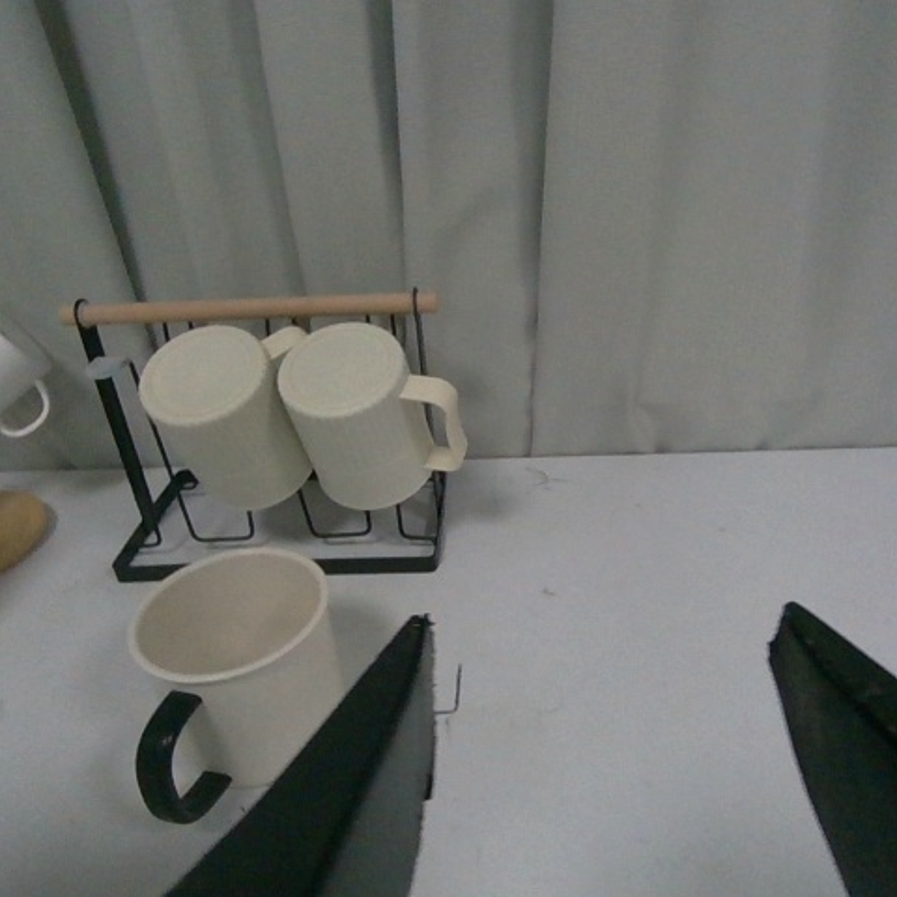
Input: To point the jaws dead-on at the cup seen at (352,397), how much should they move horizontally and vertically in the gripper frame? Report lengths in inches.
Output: left: 3.8, down: 4.4
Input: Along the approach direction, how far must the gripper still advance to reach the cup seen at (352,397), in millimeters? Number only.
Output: 305
